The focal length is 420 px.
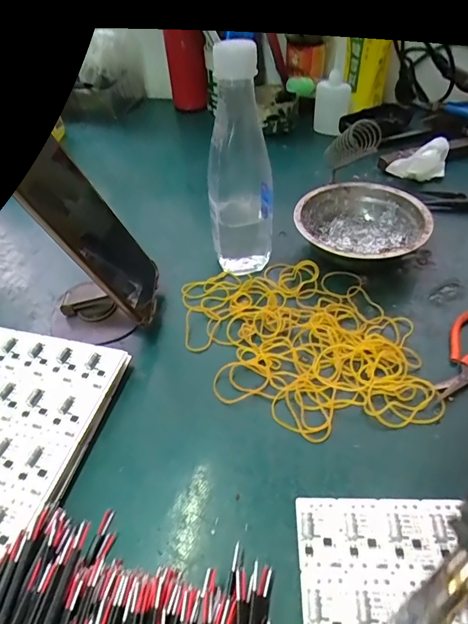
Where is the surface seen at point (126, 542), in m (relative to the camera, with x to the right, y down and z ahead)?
(-0.065, 0.139, 0.251)

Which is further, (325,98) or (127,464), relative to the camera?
(325,98)

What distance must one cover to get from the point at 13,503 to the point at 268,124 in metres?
0.541

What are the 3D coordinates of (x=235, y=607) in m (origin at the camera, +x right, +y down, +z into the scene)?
(0.001, 0.152, 0.213)

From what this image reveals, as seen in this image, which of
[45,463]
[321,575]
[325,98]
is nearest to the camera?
[321,575]

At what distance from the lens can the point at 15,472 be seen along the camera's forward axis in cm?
26.5

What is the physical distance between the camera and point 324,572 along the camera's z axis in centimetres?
23.3

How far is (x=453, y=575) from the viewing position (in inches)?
6.02

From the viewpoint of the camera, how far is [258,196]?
1.323ft

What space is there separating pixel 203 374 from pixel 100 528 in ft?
0.423

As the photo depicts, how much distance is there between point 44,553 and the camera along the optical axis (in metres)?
0.228

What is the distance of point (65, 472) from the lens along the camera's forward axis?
268mm

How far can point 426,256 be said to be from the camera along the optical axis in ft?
1.319

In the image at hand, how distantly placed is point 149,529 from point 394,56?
623 millimetres

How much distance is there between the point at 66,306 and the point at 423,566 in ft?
1.078

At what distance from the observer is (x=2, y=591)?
216 mm

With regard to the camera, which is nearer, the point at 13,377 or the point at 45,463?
the point at 45,463

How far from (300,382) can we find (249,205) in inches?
7.49

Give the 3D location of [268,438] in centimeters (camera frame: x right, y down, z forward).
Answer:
(2.4, 8.8, 29.0)

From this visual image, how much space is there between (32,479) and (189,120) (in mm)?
581

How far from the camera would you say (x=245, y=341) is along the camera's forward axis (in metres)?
0.352

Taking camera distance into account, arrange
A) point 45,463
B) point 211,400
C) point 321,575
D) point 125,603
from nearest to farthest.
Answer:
point 125,603
point 321,575
point 45,463
point 211,400

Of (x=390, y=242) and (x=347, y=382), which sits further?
(x=390, y=242)
